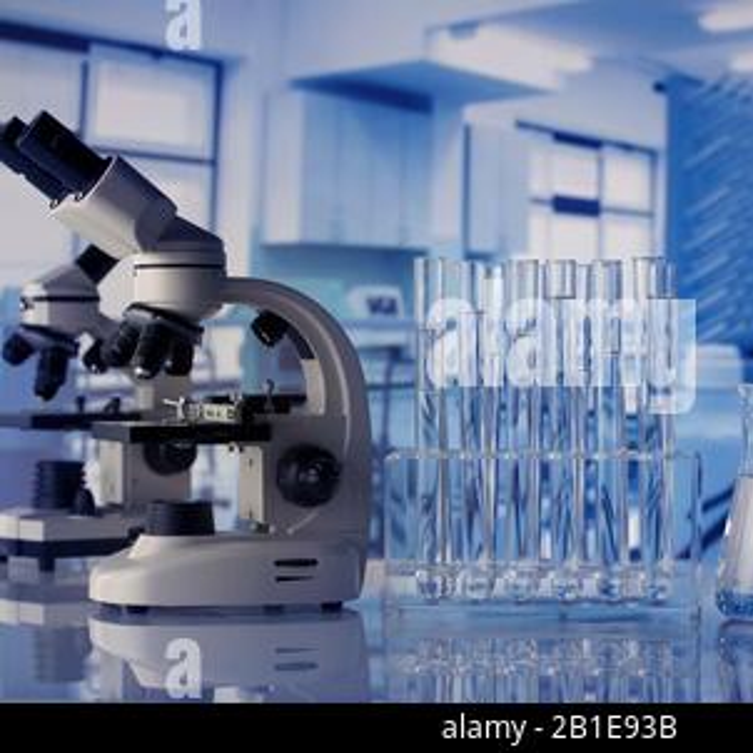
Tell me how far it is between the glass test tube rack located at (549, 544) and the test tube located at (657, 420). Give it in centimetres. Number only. 9.2
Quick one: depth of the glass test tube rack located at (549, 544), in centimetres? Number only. 113.9
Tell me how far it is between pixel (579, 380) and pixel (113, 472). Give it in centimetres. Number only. 46.8
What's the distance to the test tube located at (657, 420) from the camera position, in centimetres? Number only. 115.9
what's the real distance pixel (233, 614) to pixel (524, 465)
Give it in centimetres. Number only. 18.4
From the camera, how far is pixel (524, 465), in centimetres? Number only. 114.8
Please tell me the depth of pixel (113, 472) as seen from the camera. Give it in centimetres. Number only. 148.7
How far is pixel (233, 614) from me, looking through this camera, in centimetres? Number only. 116.4
